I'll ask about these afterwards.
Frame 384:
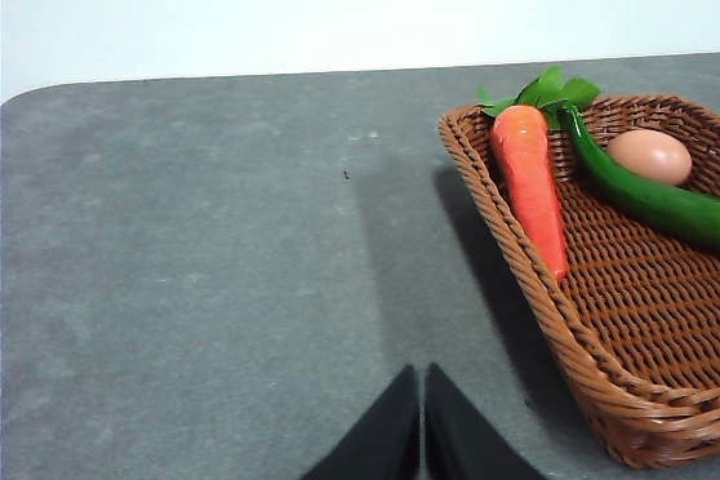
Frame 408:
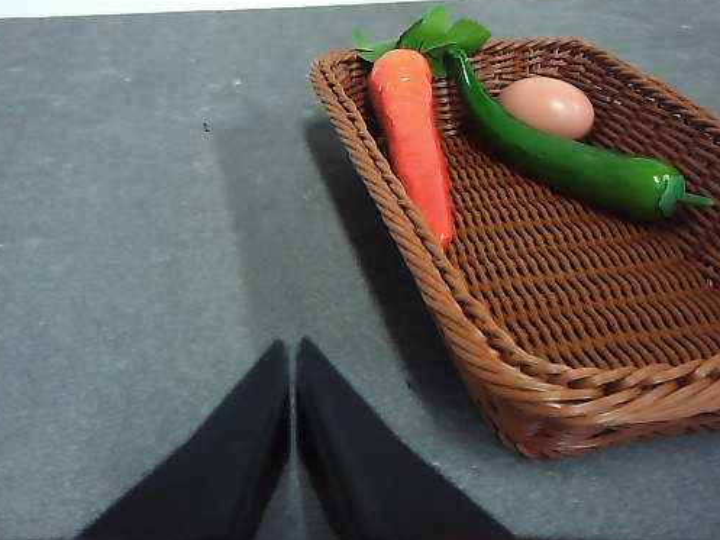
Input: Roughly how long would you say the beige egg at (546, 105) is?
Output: 0.057 m.
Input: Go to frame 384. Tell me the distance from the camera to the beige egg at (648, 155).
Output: 0.405 m.
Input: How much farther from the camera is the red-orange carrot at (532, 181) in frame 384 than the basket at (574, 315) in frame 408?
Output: 0.062 m.
